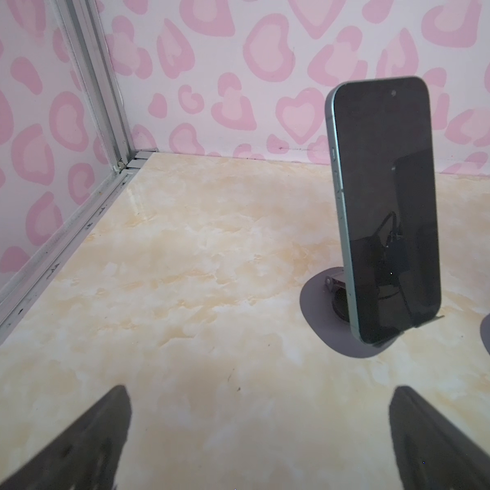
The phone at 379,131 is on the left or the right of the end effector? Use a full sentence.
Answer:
Relative to the gripper, the phone at 379,131 is on the right.
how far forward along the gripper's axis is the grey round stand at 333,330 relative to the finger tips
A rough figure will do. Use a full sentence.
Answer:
The axial distance from the jaws to the grey round stand at 333,330 is 11 centimeters.
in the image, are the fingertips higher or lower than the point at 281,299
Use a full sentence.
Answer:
The fingertips are lower in the image.
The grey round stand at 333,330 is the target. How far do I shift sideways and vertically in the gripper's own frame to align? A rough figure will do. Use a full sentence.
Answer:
The alignment correction needed for the grey round stand at 333,330 in the end effector's frame is 6 centimeters to the right and 7 centimeters down.
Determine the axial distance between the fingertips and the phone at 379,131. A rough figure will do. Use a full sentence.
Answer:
Measured along the approach axis, the fingertips are short of the phone at 379,131 by 10 centimeters.
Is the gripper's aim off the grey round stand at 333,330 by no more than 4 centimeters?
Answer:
No
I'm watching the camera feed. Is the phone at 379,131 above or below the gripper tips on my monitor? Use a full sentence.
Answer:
In the frame, the phone at 379,131 is above the gripper tips.
